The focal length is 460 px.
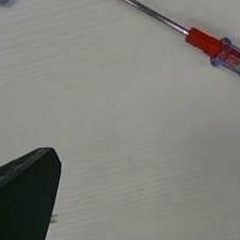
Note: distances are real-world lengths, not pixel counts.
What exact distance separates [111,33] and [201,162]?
0.108m

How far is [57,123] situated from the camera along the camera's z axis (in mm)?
310

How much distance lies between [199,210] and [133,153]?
6.5cm

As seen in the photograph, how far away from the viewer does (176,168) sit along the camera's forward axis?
319 millimetres

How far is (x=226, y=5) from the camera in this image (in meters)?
0.292

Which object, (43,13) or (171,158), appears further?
(171,158)

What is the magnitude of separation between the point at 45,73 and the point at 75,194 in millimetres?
85

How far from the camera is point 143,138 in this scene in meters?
0.314

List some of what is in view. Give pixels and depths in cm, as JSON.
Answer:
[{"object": "blue screwdriver", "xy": [234, 60], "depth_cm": 28.7}]

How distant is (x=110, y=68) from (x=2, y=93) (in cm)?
6.9

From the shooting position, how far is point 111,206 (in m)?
0.326

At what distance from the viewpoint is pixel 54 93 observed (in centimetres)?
30.5

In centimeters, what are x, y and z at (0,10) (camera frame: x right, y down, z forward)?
(-7.1, -6.6, 29.1)

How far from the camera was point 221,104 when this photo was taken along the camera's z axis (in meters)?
0.309

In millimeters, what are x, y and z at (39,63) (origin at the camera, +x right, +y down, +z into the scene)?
(-50, -36, 299)

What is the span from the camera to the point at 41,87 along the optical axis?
0.304 m
